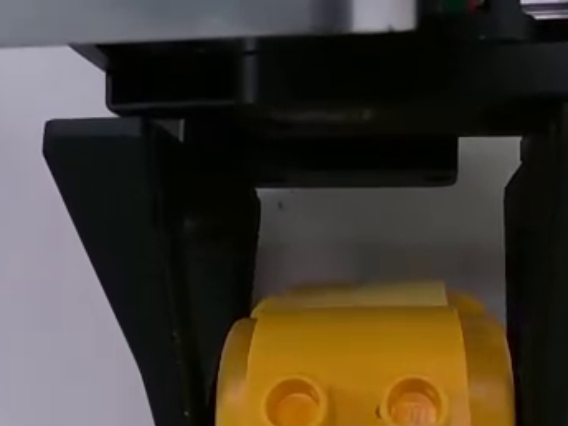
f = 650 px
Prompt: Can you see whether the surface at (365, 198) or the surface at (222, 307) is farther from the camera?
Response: surface at (365, 198)

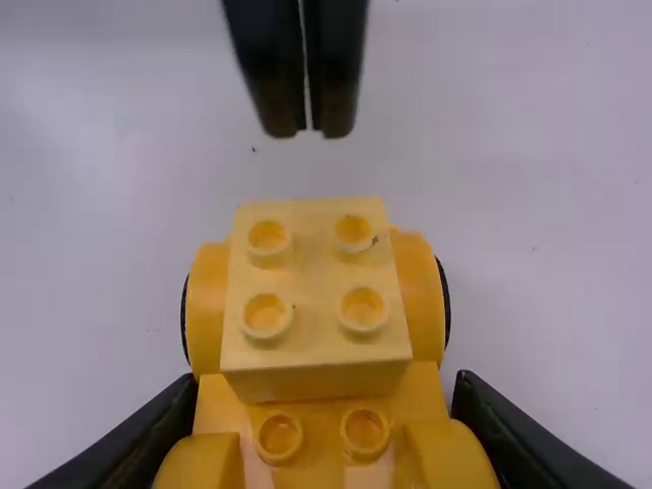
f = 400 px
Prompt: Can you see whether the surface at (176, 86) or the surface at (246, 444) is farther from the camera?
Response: surface at (176, 86)

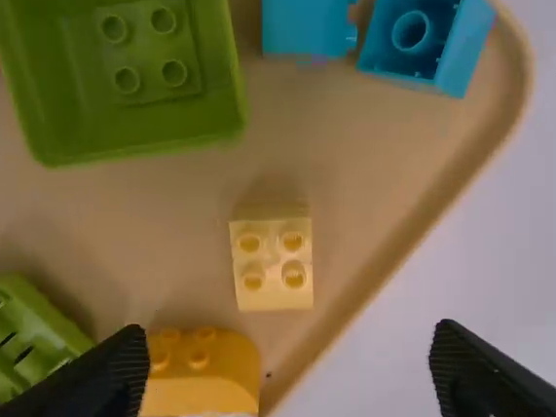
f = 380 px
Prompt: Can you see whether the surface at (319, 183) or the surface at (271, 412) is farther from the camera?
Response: surface at (271, 412)

